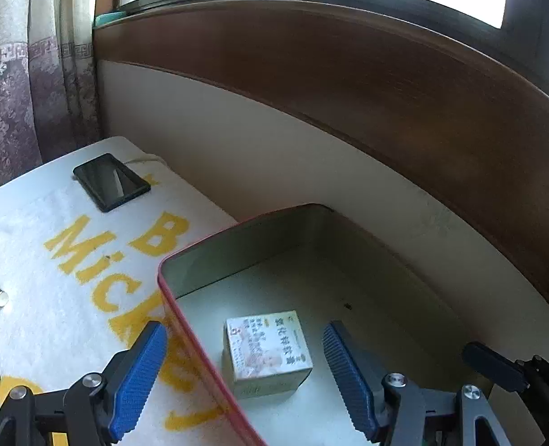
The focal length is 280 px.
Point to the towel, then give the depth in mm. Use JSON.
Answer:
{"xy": [52, 318], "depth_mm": 183}

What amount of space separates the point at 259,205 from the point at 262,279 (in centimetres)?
11.5

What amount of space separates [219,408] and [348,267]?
181 millimetres

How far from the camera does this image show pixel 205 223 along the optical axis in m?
0.315

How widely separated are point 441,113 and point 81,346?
0.330m

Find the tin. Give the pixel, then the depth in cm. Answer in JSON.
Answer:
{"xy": [196, 342], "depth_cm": 14.3}

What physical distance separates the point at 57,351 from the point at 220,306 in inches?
6.15

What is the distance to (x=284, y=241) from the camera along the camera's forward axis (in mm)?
279

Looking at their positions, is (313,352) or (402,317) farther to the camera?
(402,317)

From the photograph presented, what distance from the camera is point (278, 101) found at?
0.839 ft

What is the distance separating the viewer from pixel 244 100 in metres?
0.292

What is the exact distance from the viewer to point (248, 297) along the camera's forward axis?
0.789 ft

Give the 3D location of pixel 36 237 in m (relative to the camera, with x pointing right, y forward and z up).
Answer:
(-0.300, 0.255, -0.010)

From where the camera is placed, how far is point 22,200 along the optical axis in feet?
1.022

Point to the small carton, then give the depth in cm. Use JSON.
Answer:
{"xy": [267, 352], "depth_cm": 15.6}

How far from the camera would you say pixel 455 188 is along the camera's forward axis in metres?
0.168

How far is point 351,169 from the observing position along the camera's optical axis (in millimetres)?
237

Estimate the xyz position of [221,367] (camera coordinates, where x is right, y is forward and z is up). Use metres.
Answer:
(-0.038, 0.184, -0.108)

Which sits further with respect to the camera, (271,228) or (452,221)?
(271,228)

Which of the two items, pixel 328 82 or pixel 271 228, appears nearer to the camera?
pixel 328 82
